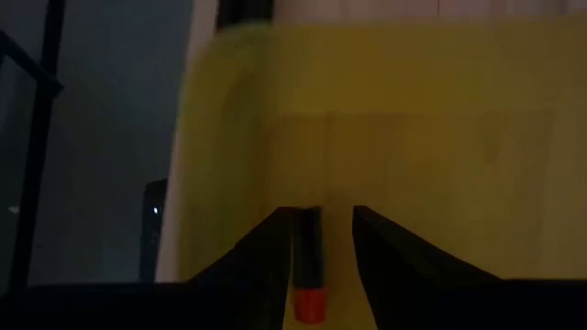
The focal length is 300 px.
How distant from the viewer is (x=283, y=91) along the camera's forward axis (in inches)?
4.74

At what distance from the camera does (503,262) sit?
112 millimetres

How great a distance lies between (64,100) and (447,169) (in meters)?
1.149

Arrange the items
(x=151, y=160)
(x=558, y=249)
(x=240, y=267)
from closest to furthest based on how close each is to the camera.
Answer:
1. (x=240, y=267)
2. (x=558, y=249)
3. (x=151, y=160)

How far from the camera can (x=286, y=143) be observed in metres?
0.121

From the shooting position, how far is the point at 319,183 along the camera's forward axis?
12.0cm

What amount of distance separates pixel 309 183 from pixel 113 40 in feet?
3.443

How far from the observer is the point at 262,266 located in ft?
0.210

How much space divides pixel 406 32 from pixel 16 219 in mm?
1261

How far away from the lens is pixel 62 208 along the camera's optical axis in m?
0.920

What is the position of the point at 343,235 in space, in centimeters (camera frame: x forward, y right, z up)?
(11.8, 1.9, -2.7)

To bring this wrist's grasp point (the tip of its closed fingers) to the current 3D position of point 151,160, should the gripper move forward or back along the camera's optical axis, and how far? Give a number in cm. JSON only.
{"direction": "forward", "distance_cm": 77.2}

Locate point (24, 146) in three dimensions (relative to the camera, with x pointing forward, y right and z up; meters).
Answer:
(0.942, -0.870, 0.070)

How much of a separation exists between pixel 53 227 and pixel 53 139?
277 millimetres

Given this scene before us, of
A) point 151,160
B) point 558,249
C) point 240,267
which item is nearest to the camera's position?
point 240,267

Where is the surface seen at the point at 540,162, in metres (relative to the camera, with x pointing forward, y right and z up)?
(0.111, 0.092, 0.002)

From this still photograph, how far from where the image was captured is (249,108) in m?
0.117

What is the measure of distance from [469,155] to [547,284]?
0.290ft

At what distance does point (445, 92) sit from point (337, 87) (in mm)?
42

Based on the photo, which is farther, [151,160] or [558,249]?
[151,160]

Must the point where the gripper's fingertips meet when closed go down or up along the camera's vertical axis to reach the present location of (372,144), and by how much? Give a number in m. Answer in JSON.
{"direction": "up", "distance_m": 0.028}

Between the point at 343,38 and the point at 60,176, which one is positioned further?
the point at 60,176

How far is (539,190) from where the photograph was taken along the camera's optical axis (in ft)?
0.363

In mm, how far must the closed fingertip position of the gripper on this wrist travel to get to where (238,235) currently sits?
33

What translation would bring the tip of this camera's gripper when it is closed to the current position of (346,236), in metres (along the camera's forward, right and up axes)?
(0.009, 0.010, -0.008)

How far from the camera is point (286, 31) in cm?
11.9
